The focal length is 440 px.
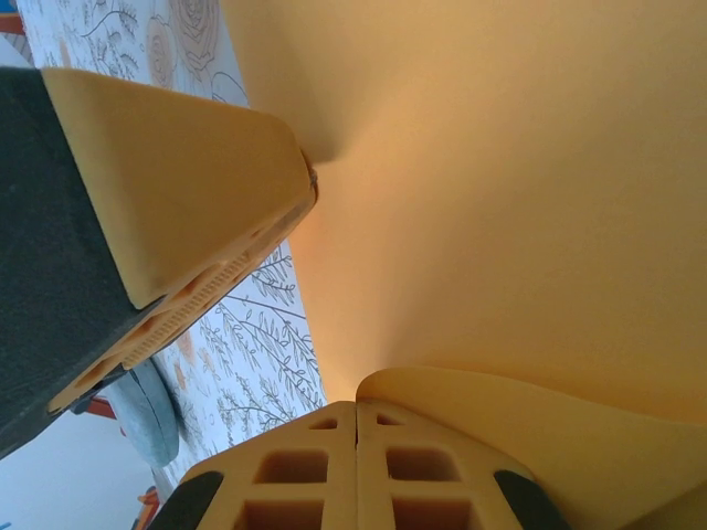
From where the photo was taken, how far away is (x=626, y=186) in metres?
0.05

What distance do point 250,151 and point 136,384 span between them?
301 mm

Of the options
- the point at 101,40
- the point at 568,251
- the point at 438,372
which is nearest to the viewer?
the point at 568,251

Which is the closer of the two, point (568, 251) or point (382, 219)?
point (568, 251)

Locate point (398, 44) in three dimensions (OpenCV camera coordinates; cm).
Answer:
(0.7, -3.5, 6.8)

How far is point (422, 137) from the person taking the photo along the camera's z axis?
0.07 meters

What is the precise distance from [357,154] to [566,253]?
43mm

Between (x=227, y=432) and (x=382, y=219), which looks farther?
(x=227, y=432)

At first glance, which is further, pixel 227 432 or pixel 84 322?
pixel 227 432

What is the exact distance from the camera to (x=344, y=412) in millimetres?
84

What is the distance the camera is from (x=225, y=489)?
0.06m

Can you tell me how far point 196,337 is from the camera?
8.69 inches

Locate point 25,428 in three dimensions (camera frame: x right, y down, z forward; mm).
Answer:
(-51, 26, 67)

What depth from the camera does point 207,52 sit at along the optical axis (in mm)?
125

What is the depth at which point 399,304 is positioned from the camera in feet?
0.28

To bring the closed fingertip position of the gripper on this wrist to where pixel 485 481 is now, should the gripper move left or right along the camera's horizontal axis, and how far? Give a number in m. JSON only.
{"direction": "right", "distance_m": 0.018}

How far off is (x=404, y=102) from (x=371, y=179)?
0.053 feet

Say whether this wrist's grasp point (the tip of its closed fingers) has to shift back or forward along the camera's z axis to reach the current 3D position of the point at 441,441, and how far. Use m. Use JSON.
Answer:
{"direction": "back", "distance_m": 0.021}

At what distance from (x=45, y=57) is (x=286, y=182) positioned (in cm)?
45.4

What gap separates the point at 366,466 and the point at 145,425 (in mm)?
288

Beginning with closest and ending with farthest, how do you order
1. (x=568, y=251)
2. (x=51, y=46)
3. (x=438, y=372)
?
(x=568, y=251), (x=438, y=372), (x=51, y=46)

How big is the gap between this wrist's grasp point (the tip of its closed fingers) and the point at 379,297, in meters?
0.03

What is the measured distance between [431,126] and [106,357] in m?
0.06

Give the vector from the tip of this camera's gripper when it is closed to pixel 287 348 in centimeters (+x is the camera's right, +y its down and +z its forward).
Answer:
(-2.1, -0.8, 4.0)

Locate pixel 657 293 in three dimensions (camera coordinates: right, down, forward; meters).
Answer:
(0.034, 0.003, 0.048)

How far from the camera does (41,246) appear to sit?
58 millimetres

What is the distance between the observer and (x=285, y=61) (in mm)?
94
